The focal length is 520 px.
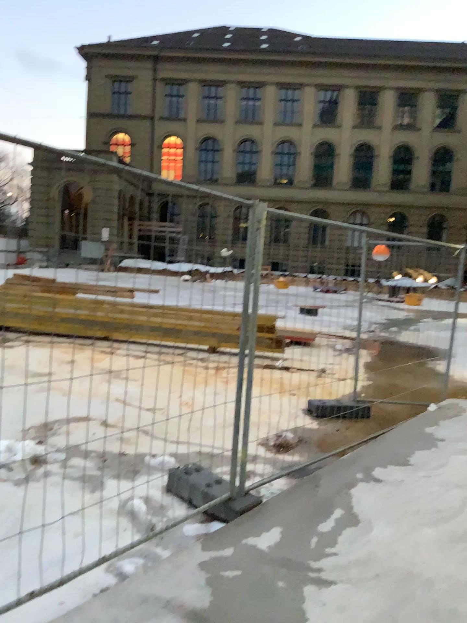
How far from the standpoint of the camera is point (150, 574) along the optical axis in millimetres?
2531

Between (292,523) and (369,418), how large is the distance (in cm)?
184

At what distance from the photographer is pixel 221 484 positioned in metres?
3.20

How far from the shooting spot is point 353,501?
3.29m

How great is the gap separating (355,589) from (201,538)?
857 millimetres

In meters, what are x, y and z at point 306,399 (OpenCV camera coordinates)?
(0.54, 0.70, 3.81)

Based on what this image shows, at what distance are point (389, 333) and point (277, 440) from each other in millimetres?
1662

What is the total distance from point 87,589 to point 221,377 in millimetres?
1250

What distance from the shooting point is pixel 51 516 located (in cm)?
301

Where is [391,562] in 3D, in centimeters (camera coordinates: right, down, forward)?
(82, 133, 266)

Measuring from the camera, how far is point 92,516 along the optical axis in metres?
3.05

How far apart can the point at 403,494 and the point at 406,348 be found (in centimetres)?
178

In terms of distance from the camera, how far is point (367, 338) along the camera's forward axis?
4.38m

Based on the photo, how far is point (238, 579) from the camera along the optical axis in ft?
8.16

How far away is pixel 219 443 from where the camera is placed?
3082 millimetres

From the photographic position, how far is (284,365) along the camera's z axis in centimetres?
356

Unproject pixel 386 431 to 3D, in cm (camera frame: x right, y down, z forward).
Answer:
(138, 113, 462)
